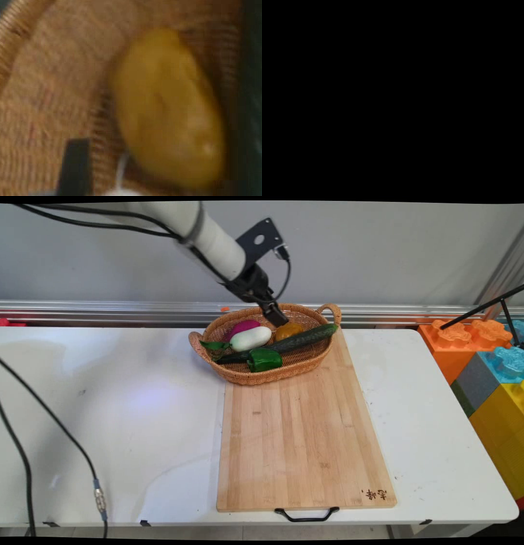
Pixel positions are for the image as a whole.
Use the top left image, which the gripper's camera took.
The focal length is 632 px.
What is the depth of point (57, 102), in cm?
39.2
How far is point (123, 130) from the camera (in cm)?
34.7
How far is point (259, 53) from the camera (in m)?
0.31
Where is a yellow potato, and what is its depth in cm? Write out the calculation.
Pixel: (167, 109)
Endpoints: (135, 39), (199, 189)
Apparent size = √((199 - 135)² + (189 - 39)²) = 163 px
Physical size ≈ 9.1 cm
Distance from the camera = focal length × physical size / apparent size = 632 × 9.1 / 163 = 35.3 cm
